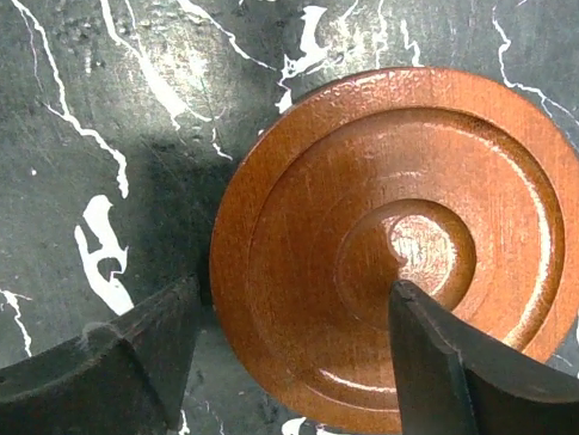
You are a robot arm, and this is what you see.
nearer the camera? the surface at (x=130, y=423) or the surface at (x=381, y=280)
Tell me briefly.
Pretty sure it's the surface at (x=130, y=423).
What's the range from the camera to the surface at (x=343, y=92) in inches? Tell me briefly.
The surface at (x=343, y=92) sits about 5.0 inches away.
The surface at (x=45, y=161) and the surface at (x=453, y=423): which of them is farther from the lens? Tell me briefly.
The surface at (x=45, y=161), I'd say.
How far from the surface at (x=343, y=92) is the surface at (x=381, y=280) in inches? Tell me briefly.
Straight line: 2.1 inches.
